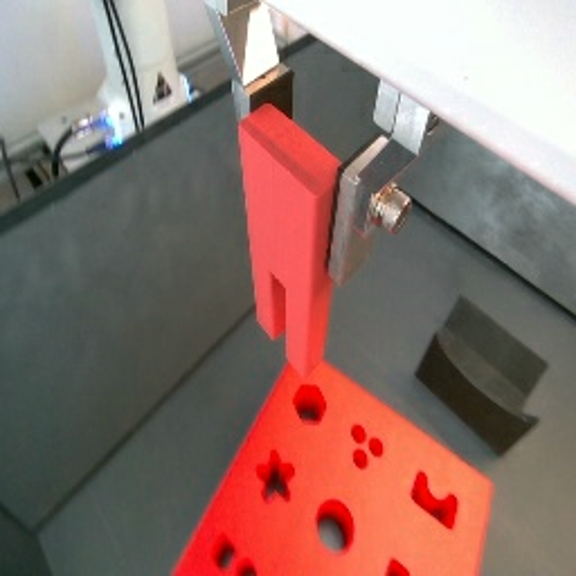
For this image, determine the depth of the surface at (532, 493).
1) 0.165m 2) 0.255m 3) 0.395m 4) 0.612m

3)

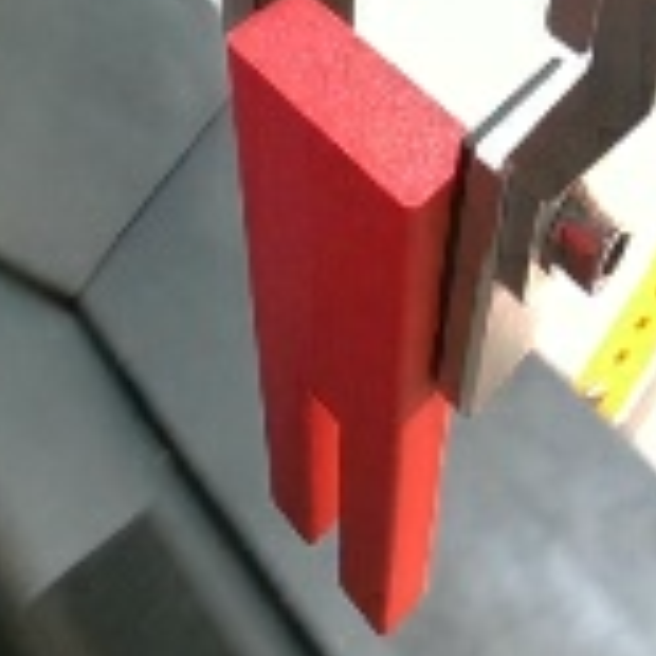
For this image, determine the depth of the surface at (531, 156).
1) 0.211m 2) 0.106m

2)

